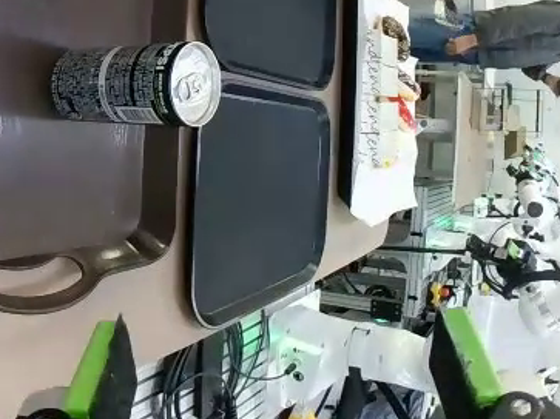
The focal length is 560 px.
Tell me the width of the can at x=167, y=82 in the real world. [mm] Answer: roughly 47 mm
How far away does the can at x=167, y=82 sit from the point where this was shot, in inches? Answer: Maybe 12.3 in.
